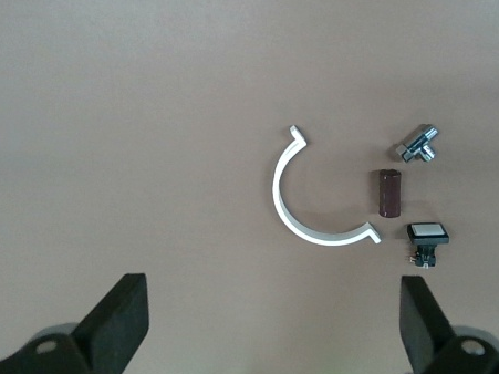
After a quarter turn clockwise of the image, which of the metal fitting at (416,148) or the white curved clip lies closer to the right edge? The metal fitting
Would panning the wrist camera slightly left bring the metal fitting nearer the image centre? No
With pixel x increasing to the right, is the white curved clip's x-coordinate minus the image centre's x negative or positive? Positive
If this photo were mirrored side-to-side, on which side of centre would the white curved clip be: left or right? Left
